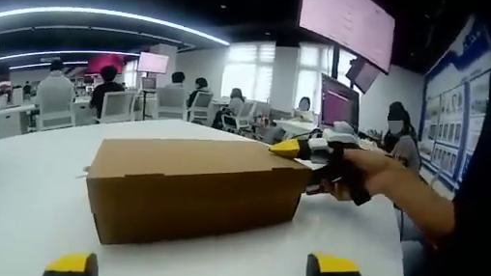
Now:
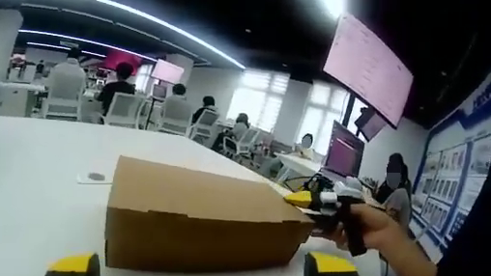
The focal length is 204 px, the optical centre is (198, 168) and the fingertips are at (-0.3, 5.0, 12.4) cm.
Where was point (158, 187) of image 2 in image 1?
[139, 156]
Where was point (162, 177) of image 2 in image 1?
[144, 148]
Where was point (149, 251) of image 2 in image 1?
[137, 219]
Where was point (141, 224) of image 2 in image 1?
[122, 190]
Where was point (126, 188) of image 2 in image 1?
[107, 162]
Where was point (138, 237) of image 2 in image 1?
[123, 205]
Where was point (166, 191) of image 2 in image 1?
[146, 158]
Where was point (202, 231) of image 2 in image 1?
[186, 189]
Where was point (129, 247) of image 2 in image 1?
[117, 218]
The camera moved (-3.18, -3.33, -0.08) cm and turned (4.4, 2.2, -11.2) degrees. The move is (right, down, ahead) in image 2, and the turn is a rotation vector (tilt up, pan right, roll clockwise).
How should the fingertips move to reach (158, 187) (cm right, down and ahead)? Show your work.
Same point in image 1: (139, 156)
Lens distortion: small
Corrected for the turn = (139, 156) rotated by (-4.4, -2.2, 11.2) degrees = (133, 159)
Shift in y = 159 - 187 = -28 px
Pixels from centre = 159 - 168 = -9 px
Depth = (focal length × move down - pixels from centre × move ahead) / shift = (204 × (-3.33) - (-9) × (-0.08)) / (-28) = (-679.32 - 0.72) / (-28) = -680.04 / (-28) = 24.3 cm
Right of the camera ≈ -4.7 cm
Down from the camera ≈ 2.4 cm
Offset = (right, down, depth) - fingertips = (-4.7, 2.4, 24.3) - (-0.3, 5.0, 12.4) = (-4.4, -2.6, 11.9) cm
Would closing now pinch that exact spot? no
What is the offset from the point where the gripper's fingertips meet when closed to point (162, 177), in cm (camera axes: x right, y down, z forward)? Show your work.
Same point in image 1: (144, 148)
Lens distortion: small
Corrected for the turn = (144, 148) rotated by (-4.4, -2.2, 11.2) degrees = (139, 153)
Shift in y = 153 - 177 = -24 px
Pixels from centre = 153 - 168 = -15 px
Depth = (focal length × move down - pixels from centre × move ahead) / shift = (204 × (-3.33) - (-15) × (-0.08)) / (-24) = (-679.32 - 1.2) / (-24) = -680.52 / (-24) = 28.4 cm
Right of the camera = (x - centre x) × depth / focal length = (162 - 198) × 28.4 / 204 = -5.0 cm
Down from the camera = (y - centre y) × depth / focal length = (177 - 168) × 28.4 / 204 = 1.3 cm
Offset = (right, down, depth) - fingertips = (-5.0, 1.3, 28.4) - (-0.3, 5.0, 12.4) = (-4.7, -3.7, 16.0) cm
Would closing now pinch that exact spot? no
